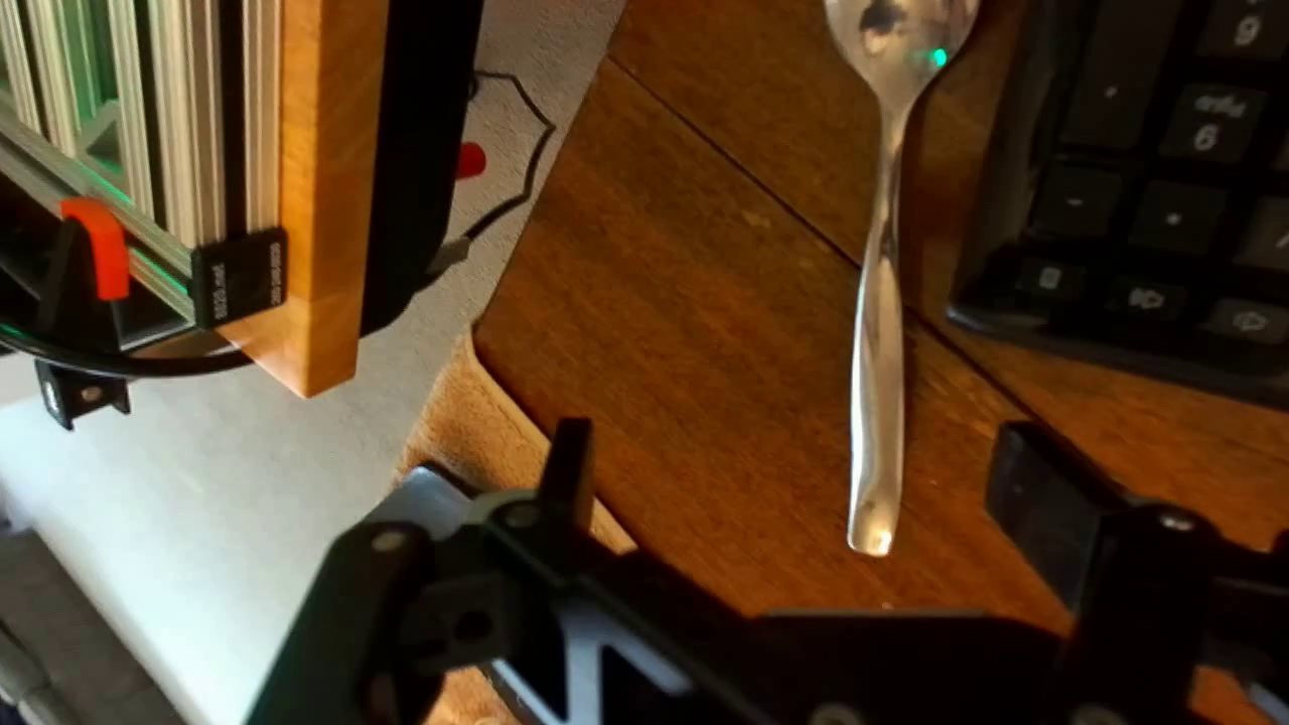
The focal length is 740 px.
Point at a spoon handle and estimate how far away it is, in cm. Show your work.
Location: (879, 308)
Endpoints: (873, 555), (886, 111)
Size in pixels = √((886 − 873)² + (555 − 111)²) = 444 px
Actual size ≈ 14.2 cm
Distance = focal length × actual size / size in pixels = 740 × 14.2 / 444 = 23.7 cm
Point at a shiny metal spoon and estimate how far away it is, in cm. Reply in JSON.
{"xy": [901, 36], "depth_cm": 18.2}
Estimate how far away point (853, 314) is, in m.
0.225
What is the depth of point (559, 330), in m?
0.292
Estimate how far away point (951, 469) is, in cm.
22.7
